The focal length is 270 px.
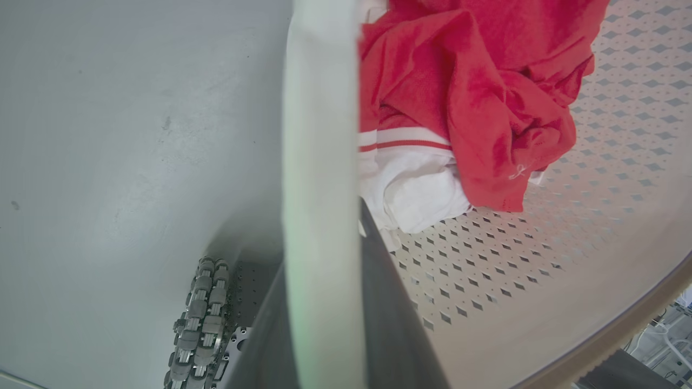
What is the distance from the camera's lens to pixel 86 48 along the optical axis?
31.7cm

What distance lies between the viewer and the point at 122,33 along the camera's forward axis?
1.000 ft

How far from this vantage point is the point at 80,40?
0.313 meters

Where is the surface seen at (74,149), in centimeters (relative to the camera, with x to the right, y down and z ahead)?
(-37.4, -5.1, 34.8)

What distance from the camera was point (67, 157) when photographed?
1.144 ft

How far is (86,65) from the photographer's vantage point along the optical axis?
1.059ft

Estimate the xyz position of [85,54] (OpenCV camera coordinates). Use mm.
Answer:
(-333, -169, 318)

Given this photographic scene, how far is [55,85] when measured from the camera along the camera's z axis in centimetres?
32.4

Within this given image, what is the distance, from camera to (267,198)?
1.336 ft

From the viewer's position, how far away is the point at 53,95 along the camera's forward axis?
1.072ft

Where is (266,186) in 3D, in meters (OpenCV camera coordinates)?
(-0.120, 0.000, 0.405)

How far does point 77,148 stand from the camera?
13.68 inches
